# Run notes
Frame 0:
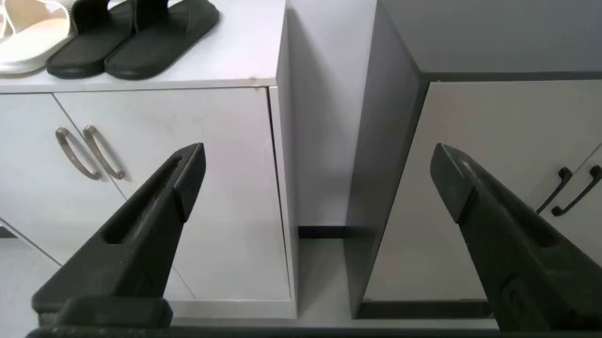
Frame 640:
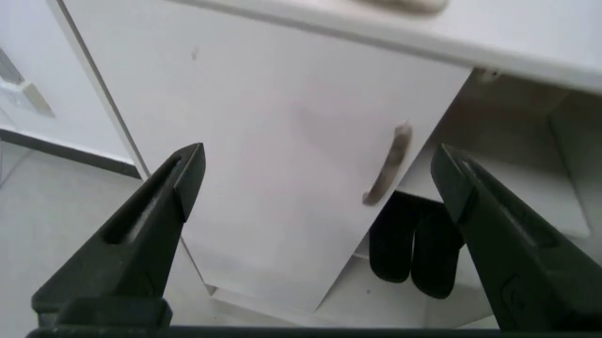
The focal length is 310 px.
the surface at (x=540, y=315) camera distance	6.9 cm.
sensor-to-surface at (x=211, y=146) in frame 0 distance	42.6 cm.
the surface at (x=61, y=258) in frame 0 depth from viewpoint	63.9 cm.
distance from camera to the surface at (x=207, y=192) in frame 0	49.7 cm.
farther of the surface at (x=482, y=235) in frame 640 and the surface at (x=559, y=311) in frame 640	The surface at (x=482, y=235) in frame 640.
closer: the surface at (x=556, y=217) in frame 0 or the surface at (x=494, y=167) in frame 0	The surface at (x=494, y=167) in frame 0.
